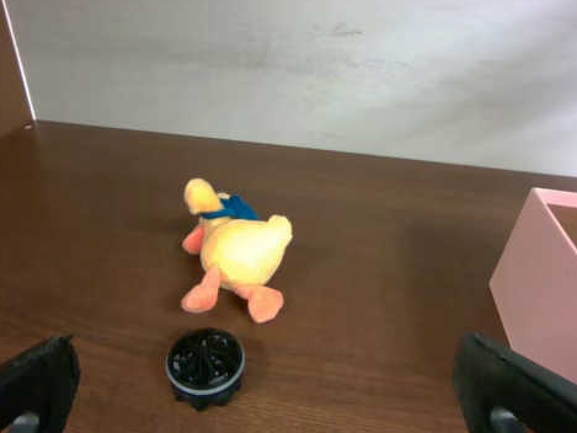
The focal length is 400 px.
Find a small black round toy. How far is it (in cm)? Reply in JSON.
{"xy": [206, 362], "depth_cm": 25.9}
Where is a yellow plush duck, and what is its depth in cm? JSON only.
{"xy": [238, 242], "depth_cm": 32.3}
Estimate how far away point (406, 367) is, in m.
0.291
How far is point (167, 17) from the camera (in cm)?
56.1
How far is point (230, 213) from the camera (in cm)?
35.3
